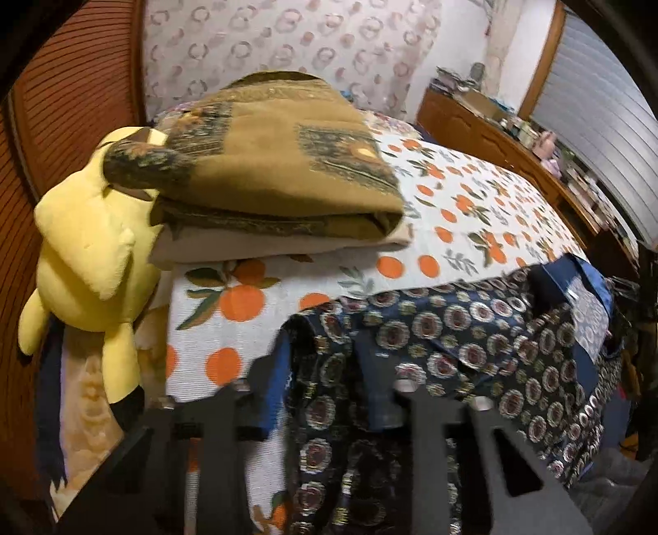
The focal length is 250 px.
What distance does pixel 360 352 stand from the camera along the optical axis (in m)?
0.10

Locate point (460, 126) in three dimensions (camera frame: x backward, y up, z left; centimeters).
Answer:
(-142.5, 110.0, -101.9)

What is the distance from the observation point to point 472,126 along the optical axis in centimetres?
131.8

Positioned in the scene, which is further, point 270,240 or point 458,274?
point 458,274

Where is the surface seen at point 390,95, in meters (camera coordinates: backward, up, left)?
(-1.636, 1.477, -0.556)

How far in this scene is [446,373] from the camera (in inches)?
4.55

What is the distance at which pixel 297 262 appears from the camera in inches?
5.96

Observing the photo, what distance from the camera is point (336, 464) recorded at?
0.09 metres

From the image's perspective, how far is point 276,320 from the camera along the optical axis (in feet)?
0.42

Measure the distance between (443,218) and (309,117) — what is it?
150 millimetres

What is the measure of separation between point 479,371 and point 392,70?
2194 millimetres

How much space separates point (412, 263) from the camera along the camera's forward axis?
168 millimetres

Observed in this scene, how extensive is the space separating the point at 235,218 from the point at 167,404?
0.10m

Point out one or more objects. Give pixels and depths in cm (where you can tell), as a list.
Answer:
- dark navy garment (473, 337): 12.3 cm
- wooden slatted door (61, 103)
- orange-print sheet (452, 205): 23.1 cm
- yellow plush toy (86, 247)
- folded olive-brown blanket (279, 165): 12.3 cm

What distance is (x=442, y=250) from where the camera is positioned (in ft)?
0.60

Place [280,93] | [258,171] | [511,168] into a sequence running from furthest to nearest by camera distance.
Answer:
[511,168] → [280,93] → [258,171]

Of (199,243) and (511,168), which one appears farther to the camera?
(511,168)

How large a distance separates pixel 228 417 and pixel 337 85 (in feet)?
6.91
